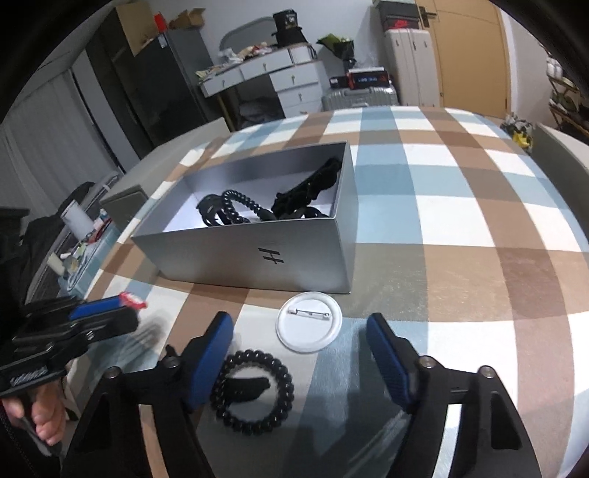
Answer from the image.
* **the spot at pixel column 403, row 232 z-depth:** 16.2 cm
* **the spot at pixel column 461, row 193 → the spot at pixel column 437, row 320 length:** 13.5 cm
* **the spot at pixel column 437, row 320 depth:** 11.3 cm
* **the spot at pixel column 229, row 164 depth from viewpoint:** 19.2 cm
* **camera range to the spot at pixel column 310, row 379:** 11.3 cm
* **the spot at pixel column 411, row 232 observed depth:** 16.1 cm
